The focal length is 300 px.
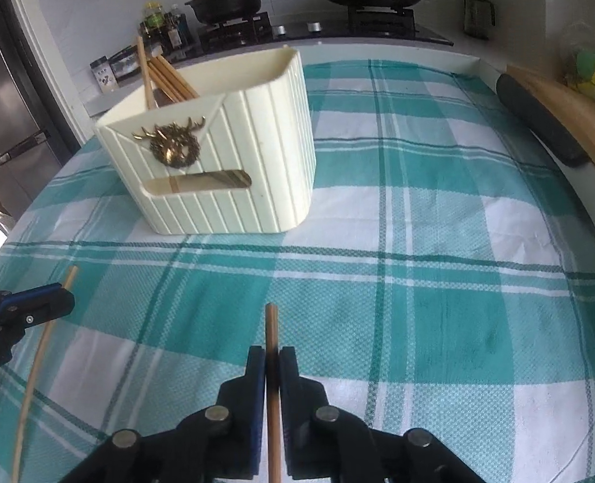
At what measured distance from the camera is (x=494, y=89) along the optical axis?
0.418 m

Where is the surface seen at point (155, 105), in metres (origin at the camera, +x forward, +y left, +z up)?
(0.252, 0.137, 0.140)

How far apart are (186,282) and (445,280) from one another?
0.198 meters

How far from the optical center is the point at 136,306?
0.702 ft

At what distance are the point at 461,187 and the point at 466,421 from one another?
209 mm

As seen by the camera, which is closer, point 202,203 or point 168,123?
point 168,123

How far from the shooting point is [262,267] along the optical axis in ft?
0.739

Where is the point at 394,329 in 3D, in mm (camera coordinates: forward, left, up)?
(179, -63, -55)

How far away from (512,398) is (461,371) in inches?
1.72

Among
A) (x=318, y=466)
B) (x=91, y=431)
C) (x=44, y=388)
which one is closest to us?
(x=318, y=466)

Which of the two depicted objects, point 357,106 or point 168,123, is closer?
point 168,123

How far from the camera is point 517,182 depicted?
0.259m

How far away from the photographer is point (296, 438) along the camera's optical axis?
65 mm

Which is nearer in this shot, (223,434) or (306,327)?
(223,434)

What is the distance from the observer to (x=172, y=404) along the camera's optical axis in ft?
0.519

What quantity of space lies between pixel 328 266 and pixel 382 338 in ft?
0.221

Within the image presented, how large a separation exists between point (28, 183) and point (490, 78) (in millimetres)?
1566

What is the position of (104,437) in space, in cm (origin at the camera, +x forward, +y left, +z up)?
(14.0, 13.2, -13.3)

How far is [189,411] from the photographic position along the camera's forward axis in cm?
15.5

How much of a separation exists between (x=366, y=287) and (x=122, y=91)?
814 mm

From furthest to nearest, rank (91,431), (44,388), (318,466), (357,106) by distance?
1. (357,106)
2. (44,388)
3. (91,431)
4. (318,466)

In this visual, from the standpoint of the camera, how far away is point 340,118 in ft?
1.236

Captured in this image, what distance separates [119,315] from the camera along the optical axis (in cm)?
21.0
